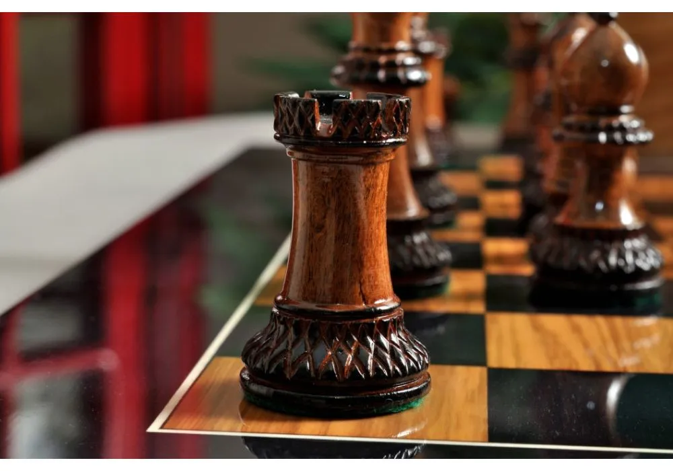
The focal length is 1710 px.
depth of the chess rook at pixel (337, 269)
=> 34.0 cm.
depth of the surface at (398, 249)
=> 44.3 cm.
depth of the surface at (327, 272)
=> 34.1 cm.
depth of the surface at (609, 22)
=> 43.9 cm.
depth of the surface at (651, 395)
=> 35.3 cm.
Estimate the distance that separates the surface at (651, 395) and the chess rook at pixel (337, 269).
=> About 7.1 cm, straight-line.
